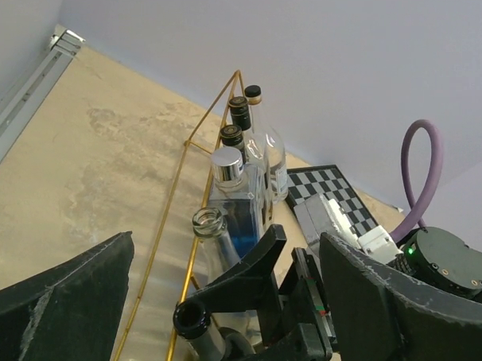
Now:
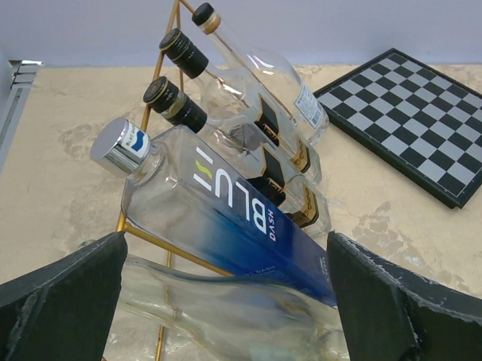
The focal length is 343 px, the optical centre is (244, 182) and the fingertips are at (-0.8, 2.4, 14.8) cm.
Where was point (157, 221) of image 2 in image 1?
[229, 212]
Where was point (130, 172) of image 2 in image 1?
[225, 178]
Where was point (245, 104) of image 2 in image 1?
[260, 162]
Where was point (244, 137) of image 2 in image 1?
[260, 182]
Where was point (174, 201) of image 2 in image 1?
[242, 206]
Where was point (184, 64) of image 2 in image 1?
[237, 119]
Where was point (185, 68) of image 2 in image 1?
[236, 123]
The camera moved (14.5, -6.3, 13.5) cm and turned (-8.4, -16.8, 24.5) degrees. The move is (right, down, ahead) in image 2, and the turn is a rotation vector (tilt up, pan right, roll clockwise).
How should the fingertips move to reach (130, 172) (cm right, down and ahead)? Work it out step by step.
Same point in image 1: (225, 178)
Lens distortion: small
With the camera's turn undone = (225, 178) rotated by (8.4, 16.8, -24.5) degrees = (314, 114)
Parallax in x = 314 - 130 = 184 px
Pixels from centre = 314 - 244 = 70 px
Depth = (focal length * move right - pixels from centre * move ahead) / parallax = (343 * 14.5 - 70 * 13.5) / 184 = (4973.5 - 945) / 184 = 4028.5 / 184 = 21.9 cm
Right of the camera = (x - centre x) * depth / focal length = (130 - 244) * 21.9 / 343 = -7.3 cm
Down from the camera = (y - centre y) * depth / focal length = (172 - 182) * 21.9 / 343 = -0.6 cm
Offset = (right, down, depth) - fingertips = (-7.3, -0.6, 21.9) - (-0.8, 2.4, 14.8) = (-6.5, -3.0, 7.1) cm
Between the fingers? no
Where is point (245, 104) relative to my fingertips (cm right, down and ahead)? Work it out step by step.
Same point in image 1: (260, 162)
Lens distortion: small
With the camera's turn undone = (260, 162) rotated by (8.4, 16.8, -24.5) degrees = (342, 82)
Parallax in x = 342 - 245 = 97 px
Pixels from centre = 342 - 244 = 98 px
Depth = (focal length * move right - pixels from centre * move ahead) / parallax = (343 * 14.5 - 98 * 13.5) / 97 = (4973.5 - 1323) / 97 = 3650.5 / 97 = 37.6 cm
Right of the camera = (x - centre x) * depth / focal length = (245 - 244) * 37.6 / 343 = 0.1 cm
Down from the camera = (y - centre y) * depth / focal length = (104 - 182) * 37.6 / 343 = -8.6 cm
Offset = (right, down, depth) - fingertips = (0.1, -8.6, 37.6) - (-0.8, 2.4, 14.8) = (0.9, -11.0, 22.8) cm
Between the fingers? no
